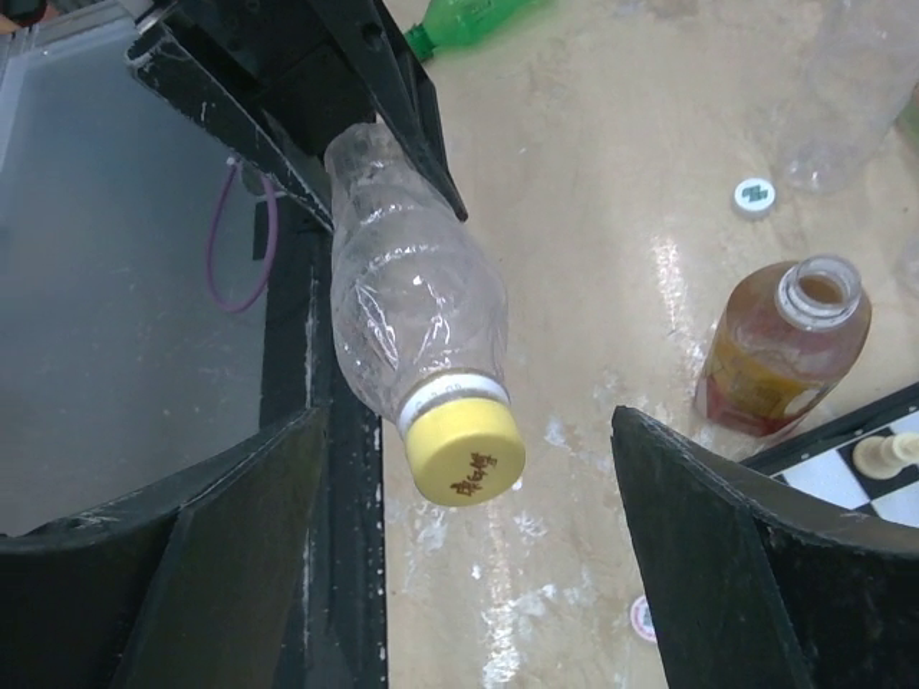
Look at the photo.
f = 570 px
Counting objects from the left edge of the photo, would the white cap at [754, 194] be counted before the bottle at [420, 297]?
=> No.
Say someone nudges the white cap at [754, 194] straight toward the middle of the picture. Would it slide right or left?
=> Left.
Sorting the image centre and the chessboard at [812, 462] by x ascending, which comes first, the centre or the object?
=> The centre.
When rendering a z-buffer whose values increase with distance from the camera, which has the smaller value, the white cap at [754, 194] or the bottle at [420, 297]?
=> The bottle.
